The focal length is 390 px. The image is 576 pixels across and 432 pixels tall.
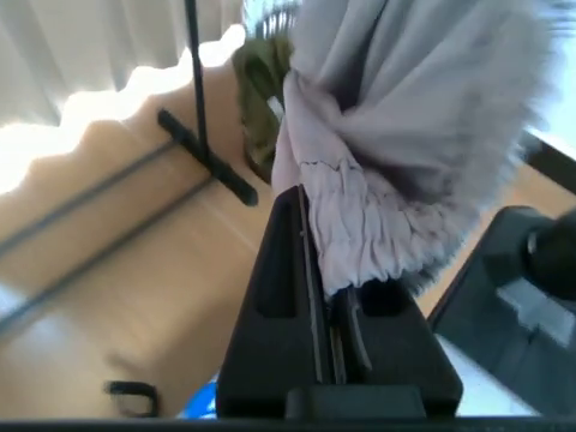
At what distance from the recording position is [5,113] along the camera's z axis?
91.6 centimetres

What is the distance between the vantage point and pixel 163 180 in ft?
3.328

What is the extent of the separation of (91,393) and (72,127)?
2.258 feet

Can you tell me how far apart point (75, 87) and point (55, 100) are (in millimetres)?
64

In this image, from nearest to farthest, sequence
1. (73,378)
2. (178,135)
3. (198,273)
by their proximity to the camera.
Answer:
1. (73,378)
2. (198,273)
3. (178,135)

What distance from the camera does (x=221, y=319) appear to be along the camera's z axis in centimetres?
84.3

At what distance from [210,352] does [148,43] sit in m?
0.847

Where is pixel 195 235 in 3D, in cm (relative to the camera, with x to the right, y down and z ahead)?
(-22.3, 4.7, 94.3)

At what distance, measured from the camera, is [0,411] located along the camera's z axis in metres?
0.717

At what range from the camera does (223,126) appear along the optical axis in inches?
44.77

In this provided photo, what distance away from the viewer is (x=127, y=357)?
783mm

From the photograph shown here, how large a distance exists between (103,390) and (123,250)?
0.300 metres

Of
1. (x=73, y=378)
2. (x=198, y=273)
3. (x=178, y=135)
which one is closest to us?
(x=73, y=378)

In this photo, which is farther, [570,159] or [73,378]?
[570,159]

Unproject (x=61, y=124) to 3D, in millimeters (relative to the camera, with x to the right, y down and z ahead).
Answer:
(-595, -242, 1026)

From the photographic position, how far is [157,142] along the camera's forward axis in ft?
3.540

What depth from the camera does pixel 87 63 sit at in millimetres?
987

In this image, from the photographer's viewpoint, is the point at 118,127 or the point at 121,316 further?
the point at 118,127

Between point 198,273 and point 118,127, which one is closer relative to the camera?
point 198,273

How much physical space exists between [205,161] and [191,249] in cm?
25.2

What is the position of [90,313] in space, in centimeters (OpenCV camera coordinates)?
(-41.4, 20.5, 81.9)

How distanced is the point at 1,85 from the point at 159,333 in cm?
65.0

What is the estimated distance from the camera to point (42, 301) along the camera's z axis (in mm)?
819
